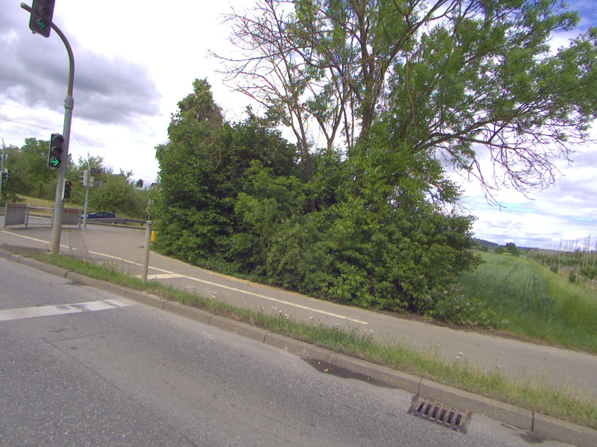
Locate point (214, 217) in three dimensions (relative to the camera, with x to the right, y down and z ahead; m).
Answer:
(-2.93, -0.20, 12.72)

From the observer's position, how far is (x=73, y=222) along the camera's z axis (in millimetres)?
20559

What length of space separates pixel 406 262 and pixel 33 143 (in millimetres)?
66888

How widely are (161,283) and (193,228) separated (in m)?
5.12

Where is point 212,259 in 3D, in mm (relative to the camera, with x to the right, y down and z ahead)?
(-3120, 1268, 13139)

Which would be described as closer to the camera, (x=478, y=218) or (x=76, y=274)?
(x=76, y=274)

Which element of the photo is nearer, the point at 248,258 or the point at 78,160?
the point at 248,258

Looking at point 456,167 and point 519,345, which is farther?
point 456,167

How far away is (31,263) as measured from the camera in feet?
26.4

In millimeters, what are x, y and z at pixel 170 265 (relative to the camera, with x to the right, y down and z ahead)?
(-4220, 1332, 11909)

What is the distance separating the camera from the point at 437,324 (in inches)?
370

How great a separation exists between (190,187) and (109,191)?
36.8 metres

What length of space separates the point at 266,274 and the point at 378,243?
3.81 m

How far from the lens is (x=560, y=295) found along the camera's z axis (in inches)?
732

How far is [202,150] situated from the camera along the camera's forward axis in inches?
533

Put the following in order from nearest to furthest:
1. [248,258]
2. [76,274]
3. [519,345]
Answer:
[76,274] < [519,345] < [248,258]

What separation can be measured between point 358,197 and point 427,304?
4378mm

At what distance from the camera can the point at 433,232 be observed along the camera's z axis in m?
10.1

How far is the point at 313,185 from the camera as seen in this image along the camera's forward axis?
11.9 metres

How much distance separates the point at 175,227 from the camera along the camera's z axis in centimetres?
1359

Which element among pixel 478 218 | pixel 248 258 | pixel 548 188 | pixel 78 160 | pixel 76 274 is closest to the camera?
pixel 76 274

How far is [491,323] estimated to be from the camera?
9.75 metres

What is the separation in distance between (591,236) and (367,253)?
1878 centimetres
